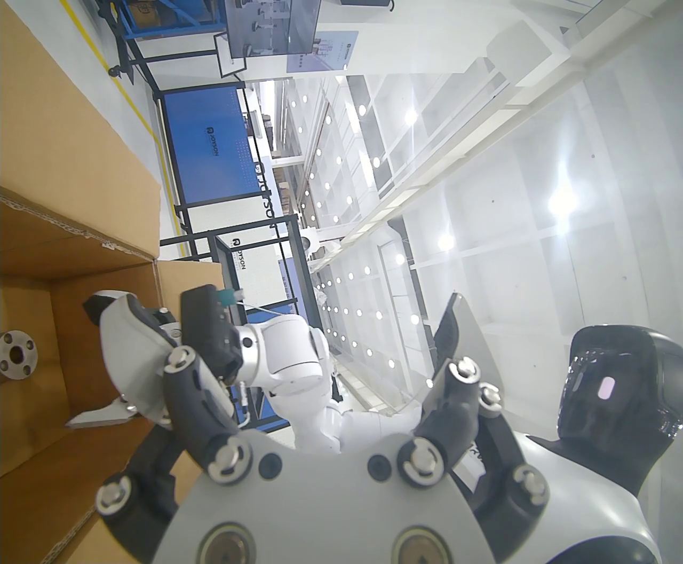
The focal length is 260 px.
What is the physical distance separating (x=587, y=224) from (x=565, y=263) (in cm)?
56.6

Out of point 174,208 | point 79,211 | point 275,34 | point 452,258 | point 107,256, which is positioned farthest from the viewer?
point 452,258

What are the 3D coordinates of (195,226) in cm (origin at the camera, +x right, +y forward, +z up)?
(-161.5, 311.6, 74.7)

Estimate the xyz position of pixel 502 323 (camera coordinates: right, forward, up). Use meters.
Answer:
(2.883, 4.074, -0.597)

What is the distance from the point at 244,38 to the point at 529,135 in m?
3.673

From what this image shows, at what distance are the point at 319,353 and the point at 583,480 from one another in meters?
0.381

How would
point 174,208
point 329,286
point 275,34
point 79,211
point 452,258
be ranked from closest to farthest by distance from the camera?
point 79,211, point 275,34, point 174,208, point 452,258, point 329,286

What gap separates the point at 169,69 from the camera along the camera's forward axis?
2.817 m

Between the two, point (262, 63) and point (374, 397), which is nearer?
point (262, 63)

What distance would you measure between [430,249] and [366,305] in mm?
2181

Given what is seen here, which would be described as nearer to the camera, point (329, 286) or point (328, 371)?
point (328, 371)

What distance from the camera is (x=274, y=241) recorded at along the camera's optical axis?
4.681ft

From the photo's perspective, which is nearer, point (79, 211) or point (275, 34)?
point (79, 211)

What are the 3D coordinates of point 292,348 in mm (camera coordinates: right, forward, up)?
(-45, 346, -83)

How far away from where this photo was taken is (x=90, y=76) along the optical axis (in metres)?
1.633

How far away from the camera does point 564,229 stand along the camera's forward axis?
3.142 meters

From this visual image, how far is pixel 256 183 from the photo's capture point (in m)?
3.233

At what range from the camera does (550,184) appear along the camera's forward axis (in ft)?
10.412

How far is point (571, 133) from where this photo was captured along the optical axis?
2.857 meters

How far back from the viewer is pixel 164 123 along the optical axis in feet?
10.134

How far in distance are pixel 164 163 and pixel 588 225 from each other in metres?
5.246

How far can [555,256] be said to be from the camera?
3338mm

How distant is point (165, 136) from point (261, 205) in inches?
58.88
